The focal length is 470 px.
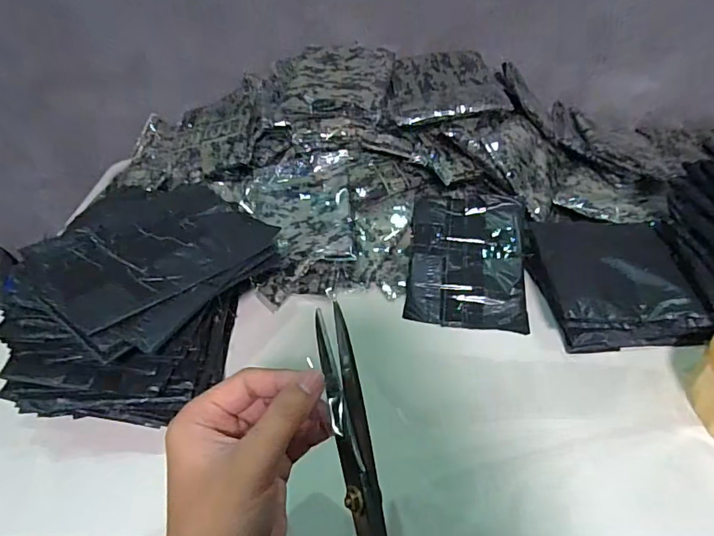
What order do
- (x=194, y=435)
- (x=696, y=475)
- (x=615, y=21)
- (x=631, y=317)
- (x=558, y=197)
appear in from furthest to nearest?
(x=615, y=21) > (x=558, y=197) > (x=631, y=317) > (x=696, y=475) > (x=194, y=435)

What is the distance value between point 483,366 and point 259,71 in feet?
1.75

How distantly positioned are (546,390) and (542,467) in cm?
7.6

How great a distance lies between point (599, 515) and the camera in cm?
36.9

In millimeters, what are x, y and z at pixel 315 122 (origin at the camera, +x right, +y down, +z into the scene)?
(-52, -179, 585)

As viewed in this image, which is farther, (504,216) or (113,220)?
(504,216)

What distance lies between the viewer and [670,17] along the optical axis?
0.65 meters

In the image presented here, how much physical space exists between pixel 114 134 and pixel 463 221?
2.011 feet

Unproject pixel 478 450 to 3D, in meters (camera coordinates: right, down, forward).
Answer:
(0.106, 0.159, 0.414)

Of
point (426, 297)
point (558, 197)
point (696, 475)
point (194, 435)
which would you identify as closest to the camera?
point (194, 435)

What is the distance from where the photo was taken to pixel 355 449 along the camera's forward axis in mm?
269

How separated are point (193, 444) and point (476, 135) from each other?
0.46 meters

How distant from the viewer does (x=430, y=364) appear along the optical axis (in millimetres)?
482

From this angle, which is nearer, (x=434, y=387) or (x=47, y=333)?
(x=47, y=333)

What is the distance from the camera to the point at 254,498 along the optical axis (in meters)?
0.23

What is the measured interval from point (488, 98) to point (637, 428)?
15.23 inches

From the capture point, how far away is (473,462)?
0.41m

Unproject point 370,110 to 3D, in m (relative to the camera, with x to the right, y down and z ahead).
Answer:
(0.016, -0.188, 0.566)

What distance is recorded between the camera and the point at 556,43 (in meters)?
0.67

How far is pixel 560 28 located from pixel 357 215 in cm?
40.1

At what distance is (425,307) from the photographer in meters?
0.53

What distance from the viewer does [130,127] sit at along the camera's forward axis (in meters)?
0.80

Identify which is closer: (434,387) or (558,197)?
(434,387)
